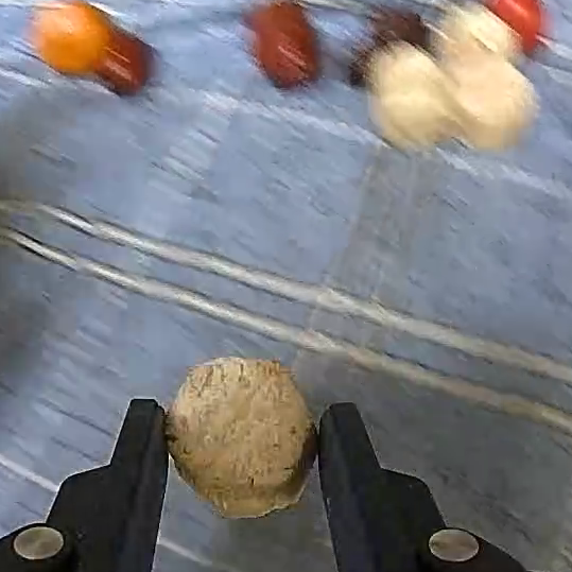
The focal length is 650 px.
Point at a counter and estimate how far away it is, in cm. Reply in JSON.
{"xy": [460, 261], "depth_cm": 20.0}
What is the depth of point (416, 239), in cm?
20.7
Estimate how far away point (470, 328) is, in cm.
18.6
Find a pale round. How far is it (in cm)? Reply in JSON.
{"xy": [242, 452], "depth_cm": 11.4}
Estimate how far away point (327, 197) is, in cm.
22.2
